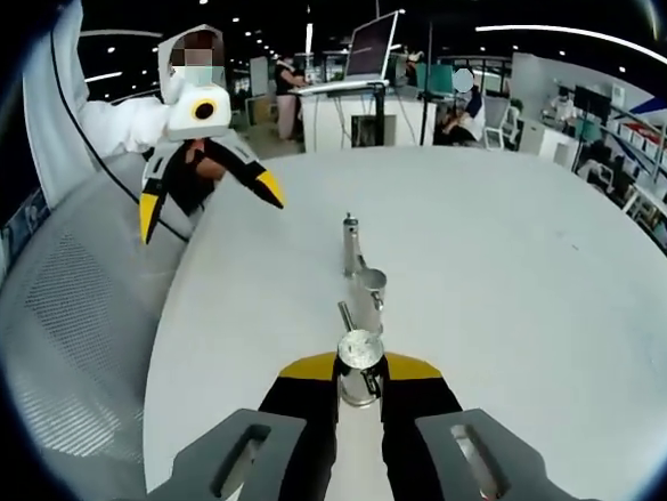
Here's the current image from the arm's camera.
1. What's the length of the vector from the surface at (x=389, y=223) to the surface at (x=356, y=193)?
9.8 centimeters
2. What's the length of the vector from the surface at (x=486, y=193) to the surface at (x=267, y=64)?
486.7 centimeters
3. What's the length of the vector from the surface at (x=421, y=308) to the surface at (x=489, y=260)?
12.0 centimeters
4. Please report the distance between the lens and the surface at (x=486, y=193).
37.9 centimeters
